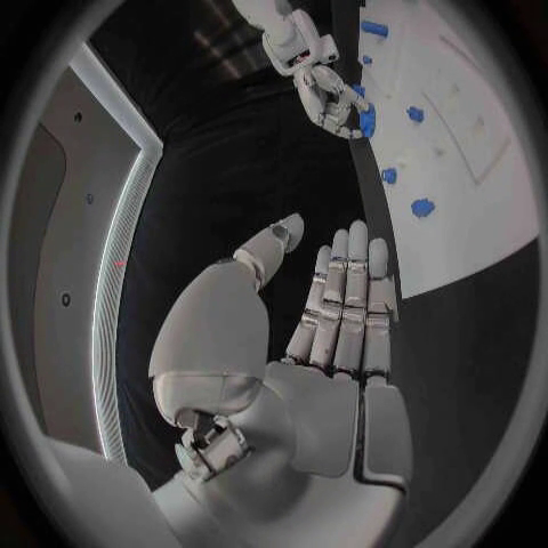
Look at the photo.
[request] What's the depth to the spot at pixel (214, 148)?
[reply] about 41 in
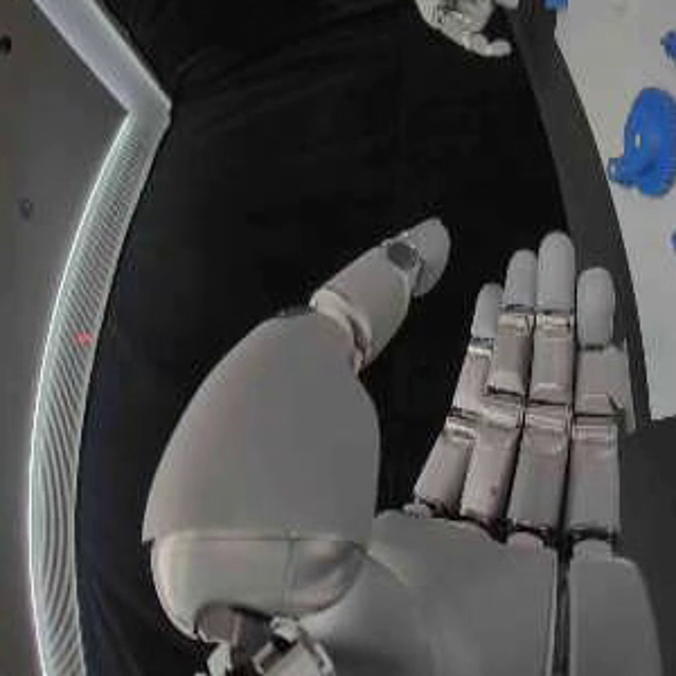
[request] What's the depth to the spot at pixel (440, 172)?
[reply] about 30 in
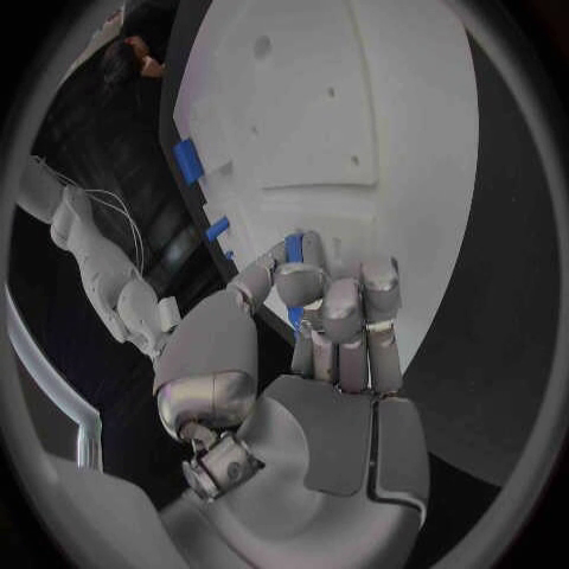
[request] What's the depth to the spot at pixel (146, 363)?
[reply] about 40 in
